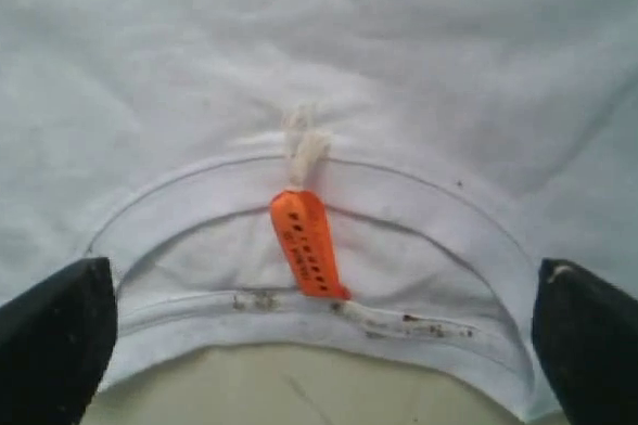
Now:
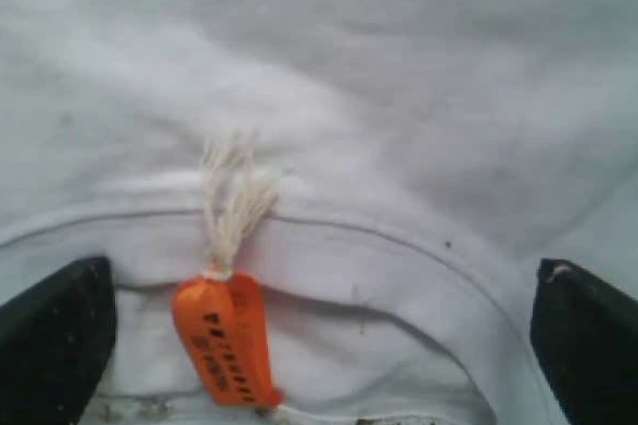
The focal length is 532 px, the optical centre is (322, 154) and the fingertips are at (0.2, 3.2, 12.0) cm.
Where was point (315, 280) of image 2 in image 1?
[361, 204]
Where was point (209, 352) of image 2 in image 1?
[294, 245]
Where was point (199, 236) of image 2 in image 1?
[284, 172]
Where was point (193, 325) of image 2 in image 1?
[283, 222]
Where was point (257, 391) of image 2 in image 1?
[329, 283]
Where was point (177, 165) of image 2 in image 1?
[268, 127]
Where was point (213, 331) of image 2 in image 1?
[295, 226]
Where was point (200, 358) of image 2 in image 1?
[289, 250]
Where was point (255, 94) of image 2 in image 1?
[312, 81]
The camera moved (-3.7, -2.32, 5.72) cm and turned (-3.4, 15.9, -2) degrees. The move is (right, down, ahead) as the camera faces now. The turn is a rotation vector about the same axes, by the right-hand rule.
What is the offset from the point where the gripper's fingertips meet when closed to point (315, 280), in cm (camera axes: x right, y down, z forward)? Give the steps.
Match in image 1: (361, 204)
Lens distortion: small
Without the rotation = (361, 204) rotated by (3.4, -15.9, 2) degrees = (211, 171)
Parallax in y = 171 − 280 = -109 px
Pixels from centre = 171 − 154 = 17 px
Depth = (focal length × move down − pixels from centre × move ahead) ÷ parallax = (532 × (-2.32) − 17 × 5.72) ÷ (-109) = (-1234.24 − 97.24) ÷ (-109) = -1331.48 ÷ (-109) = 12.2 cm
Right of the camera = (x − centre x) × depth ÷ focal length = (315 − 322) × 12.2 ÷ 532 = -0.2 cm
Down from the camera = (y − centre y) × depth ÷ focal length = (280 − 154) × 12.2 ÷ 532 = 2.9 cm
Offset = (right, down, depth) − fingertips = (-0.2, 2.9, 12.2) − (0.2, 3.2, 12.0) = (-0.4, -0.3, 0.2) cm
If I closed now, would that point be between the fingertips? yes
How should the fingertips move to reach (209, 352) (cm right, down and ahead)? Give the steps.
Match in image 1: (294, 245)
Lens distortion: small
Without the rotation = (294, 245) rotated by (3.4, -15.9, 2) degrees = (138, 213)
Parallax in y = 213 − 352 = -139 px
Pixels from centre = 213 − 154 = 59 px
Depth = (focal length × move down − pixels from centre × move ahead) ÷ parallax = (532 × (-2.32) − 59 × 5.72) ÷ (-139) = (-1234.24 − 337.48) ÷ (-139) = -1571.72 ÷ (-139) = 11.3 cm
Right of the camera = (x − centre x) × depth ÷ focal length = (209 − 322) × 11.3 ÷ 532 = -2.4 cm
Down from the camera = (y − centre y) × depth ÷ focal length = (352 − 154) × 11.3 ÷ 532 = 4.2 cm
Offset = (right, down, depth) − fingertips = (-2.4, 4.2, 11.3) − (0.2, 3.2, 12.0) = (-2.6, 1.0, -0.7) cm
If I closed now, would that point be between the fingertips? maybe
